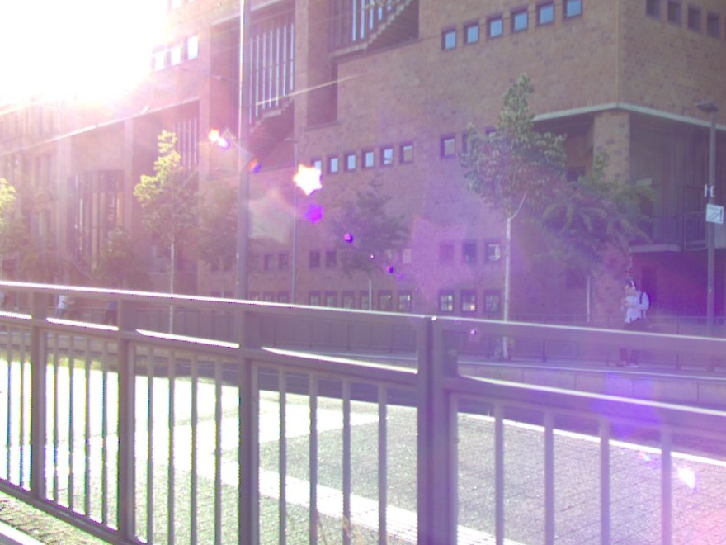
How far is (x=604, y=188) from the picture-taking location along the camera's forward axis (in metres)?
26.4

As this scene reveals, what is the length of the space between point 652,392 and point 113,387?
7605 mm

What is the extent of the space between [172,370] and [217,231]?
22.8 m

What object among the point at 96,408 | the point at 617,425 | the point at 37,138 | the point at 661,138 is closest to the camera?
the point at 96,408

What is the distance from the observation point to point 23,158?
62.7 m

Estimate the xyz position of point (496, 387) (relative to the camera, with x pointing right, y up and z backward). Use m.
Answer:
(2.25, -1.89, -13.70)

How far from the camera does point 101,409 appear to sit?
21.6ft

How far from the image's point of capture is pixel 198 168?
47.7 meters

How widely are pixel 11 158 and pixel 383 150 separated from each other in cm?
3737

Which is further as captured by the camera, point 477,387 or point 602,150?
point 602,150

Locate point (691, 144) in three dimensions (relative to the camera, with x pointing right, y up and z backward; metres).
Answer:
(13.48, 5.11, -32.86)

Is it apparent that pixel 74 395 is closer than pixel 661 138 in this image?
Yes

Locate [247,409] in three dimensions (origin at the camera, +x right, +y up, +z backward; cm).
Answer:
(-89, -104, -648)

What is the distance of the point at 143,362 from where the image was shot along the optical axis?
2091 cm

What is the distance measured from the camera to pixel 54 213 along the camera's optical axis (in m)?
60.3

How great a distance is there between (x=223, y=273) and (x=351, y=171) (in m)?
8.49

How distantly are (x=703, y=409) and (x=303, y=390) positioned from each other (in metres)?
6.45

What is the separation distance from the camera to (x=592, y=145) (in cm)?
3102

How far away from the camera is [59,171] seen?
2363 inches

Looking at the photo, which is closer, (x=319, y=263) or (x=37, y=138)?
(x=319, y=263)

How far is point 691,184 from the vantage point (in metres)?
32.7

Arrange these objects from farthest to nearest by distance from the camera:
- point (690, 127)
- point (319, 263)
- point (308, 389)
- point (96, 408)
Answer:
point (319, 263)
point (690, 127)
point (308, 389)
point (96, 408)

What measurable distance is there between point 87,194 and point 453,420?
48717 mm
